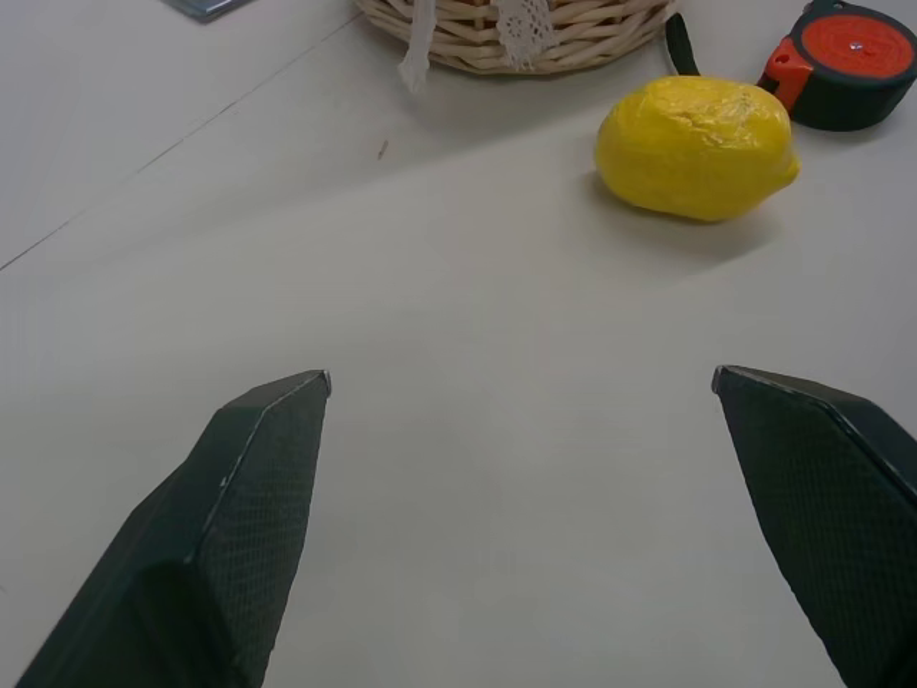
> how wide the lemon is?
Around 2.1 inches.
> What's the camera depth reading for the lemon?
Around 8.3 inches.
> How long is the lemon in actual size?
Around 3.0 inches.
